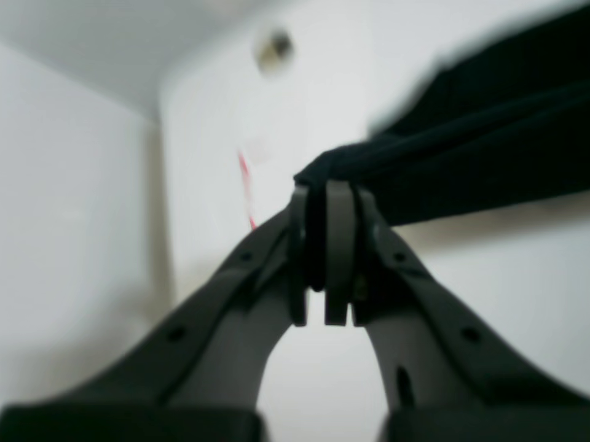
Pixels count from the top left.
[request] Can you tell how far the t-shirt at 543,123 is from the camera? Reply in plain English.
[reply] The distance between the lens and the t-shirt at 543,123 is 23cm.
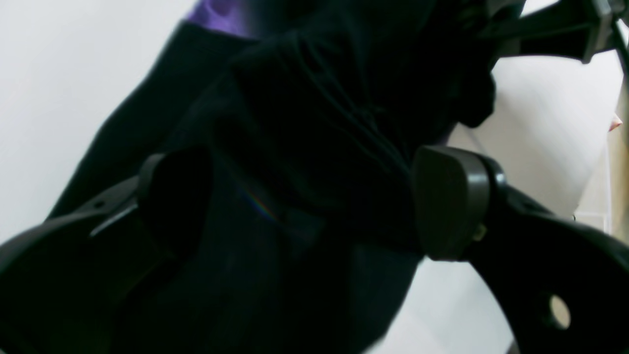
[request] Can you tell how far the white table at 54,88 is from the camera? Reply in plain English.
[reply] The distance between the lens and the white table at 54,88 is 13cm.
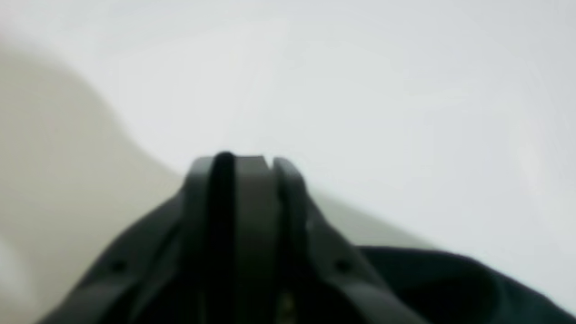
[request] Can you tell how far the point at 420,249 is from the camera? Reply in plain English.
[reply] The distance between the lens and the point at 420,249 is 16cm.
